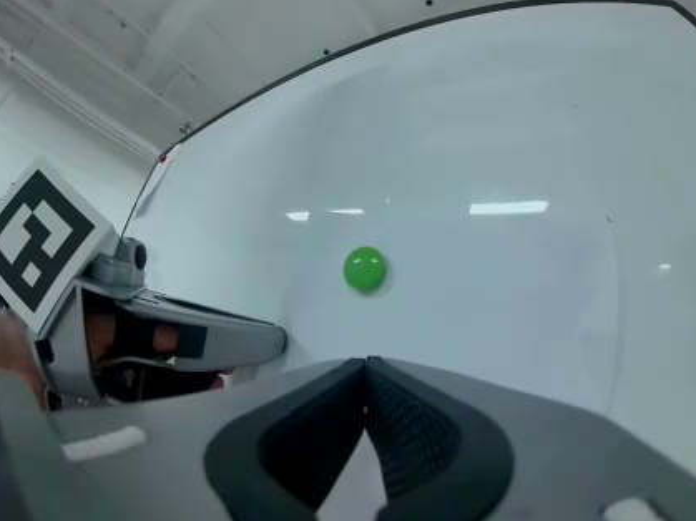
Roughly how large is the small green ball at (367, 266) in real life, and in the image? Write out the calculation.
True size ≈ 2.9 cm
Edges: (350, 284), (380, 254)
Apparent size = √((380 − 350)² + (284 − 254)²) = 42 px
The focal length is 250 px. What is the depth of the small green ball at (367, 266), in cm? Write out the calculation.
Depth = focal length × true size / apparent size = 250 × 2.9 / 42 = 17.3 cm
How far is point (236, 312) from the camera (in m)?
0.208
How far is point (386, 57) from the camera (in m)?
0.286
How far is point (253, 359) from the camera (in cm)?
14.5
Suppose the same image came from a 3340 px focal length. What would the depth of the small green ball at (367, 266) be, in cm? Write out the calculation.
Depth = focal length × true size / apparent size = 3340 × 2.9 / 42 = 230.6 cm
